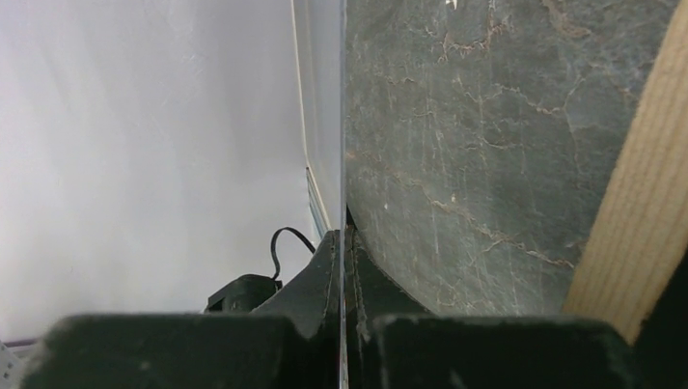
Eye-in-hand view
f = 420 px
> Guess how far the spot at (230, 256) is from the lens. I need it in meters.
0.787 m
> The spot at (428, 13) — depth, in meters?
0.168 m
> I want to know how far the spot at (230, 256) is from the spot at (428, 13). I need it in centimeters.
69.4 cm
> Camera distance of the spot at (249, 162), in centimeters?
71.2 cm
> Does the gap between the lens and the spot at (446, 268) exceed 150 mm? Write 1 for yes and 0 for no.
1
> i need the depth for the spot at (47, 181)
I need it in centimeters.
66.2 cm
